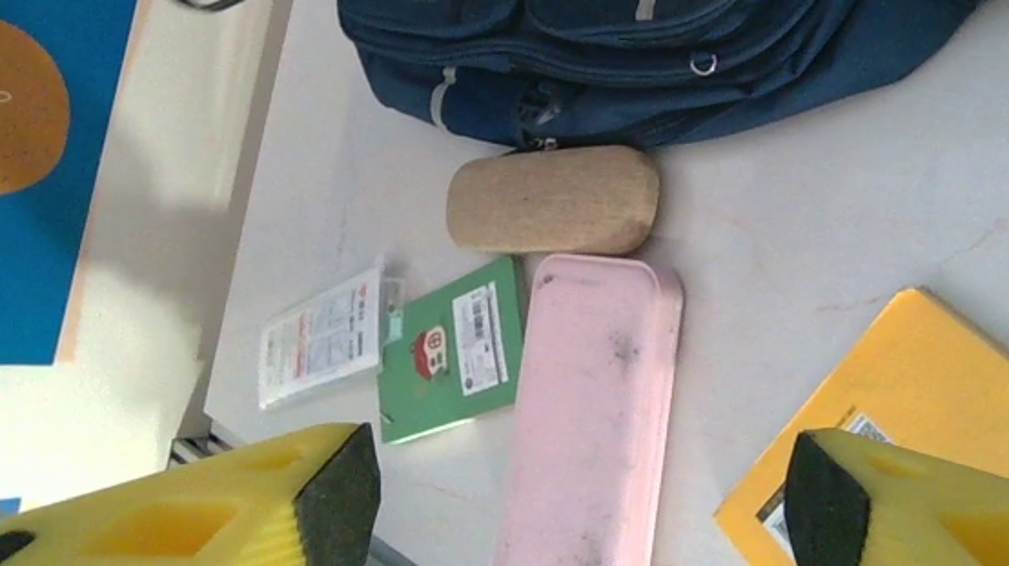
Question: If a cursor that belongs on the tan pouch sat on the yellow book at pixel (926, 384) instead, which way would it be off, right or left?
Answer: Right.

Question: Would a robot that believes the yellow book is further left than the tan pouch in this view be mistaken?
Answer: Yes.

